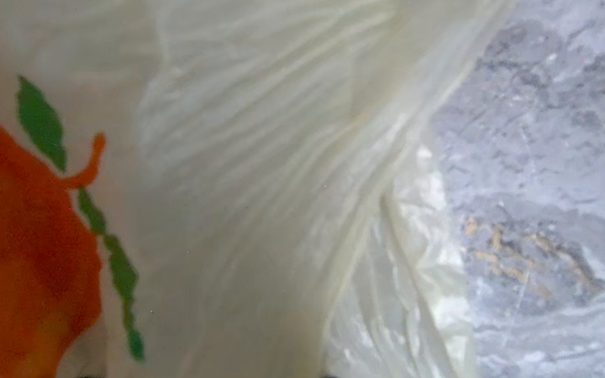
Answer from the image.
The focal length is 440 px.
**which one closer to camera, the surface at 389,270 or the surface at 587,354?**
The surface at 389,270

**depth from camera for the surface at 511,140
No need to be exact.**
Around 0.10 m

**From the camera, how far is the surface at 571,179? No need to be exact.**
Around 0.11 m

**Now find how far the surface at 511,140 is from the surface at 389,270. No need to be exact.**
Around 0.04 m

